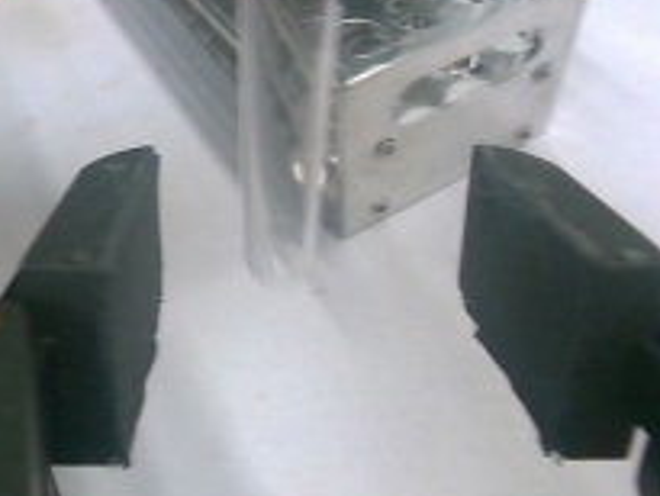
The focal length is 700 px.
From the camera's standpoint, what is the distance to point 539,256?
88mm

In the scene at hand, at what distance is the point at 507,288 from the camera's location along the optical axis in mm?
96

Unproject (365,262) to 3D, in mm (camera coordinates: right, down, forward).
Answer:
(12, 5, 259)

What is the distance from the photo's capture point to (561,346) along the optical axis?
0.276 feet

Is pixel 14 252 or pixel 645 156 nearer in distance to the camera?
pixel 14 252

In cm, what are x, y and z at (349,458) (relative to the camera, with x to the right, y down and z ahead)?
(0.5, 6.3, 21.6)

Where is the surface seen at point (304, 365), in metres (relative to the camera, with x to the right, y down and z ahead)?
(-0.009, 0.039, 0.234)

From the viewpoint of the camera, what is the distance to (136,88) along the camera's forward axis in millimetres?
317

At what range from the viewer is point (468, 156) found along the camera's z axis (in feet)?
0.90

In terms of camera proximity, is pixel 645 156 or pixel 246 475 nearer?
pixel 246 475

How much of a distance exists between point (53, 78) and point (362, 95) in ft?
0.60

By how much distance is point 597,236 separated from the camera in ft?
0.27

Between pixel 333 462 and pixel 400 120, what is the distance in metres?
0.11

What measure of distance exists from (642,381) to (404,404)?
0.15m

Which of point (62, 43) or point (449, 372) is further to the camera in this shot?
point (62, 43)

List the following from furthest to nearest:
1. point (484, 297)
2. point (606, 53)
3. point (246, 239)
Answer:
1. point (606, 53)
2. point (246, 239)
3. point (484, 297)

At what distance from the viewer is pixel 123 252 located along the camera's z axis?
81 millimetres

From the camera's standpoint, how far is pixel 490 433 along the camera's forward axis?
0.722 ft

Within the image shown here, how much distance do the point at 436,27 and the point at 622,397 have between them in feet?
0.54

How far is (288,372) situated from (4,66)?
22.1 cm

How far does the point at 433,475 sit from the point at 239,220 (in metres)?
0.12

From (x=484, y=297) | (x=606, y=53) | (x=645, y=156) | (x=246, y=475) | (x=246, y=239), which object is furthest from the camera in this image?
(x=606, y=53)

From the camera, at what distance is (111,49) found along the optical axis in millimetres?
335
